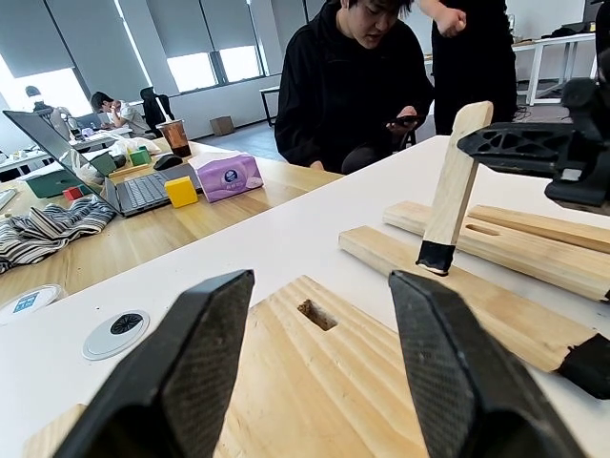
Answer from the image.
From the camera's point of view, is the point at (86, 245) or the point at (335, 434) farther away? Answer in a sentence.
The point at (86, 245) is deeper.

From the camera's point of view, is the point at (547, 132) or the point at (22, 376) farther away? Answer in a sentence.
The point at (22, 376) is deeper.

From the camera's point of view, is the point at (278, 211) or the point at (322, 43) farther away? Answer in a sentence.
The point at (322, 43) is deeper.

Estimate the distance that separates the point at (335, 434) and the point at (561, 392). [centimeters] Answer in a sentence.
I'd say 13.4 centimetres.

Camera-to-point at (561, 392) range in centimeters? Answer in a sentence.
That's 16.5 centimetres.

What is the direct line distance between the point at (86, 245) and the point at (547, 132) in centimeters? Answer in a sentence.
The distance is about 65.5 centimetres.

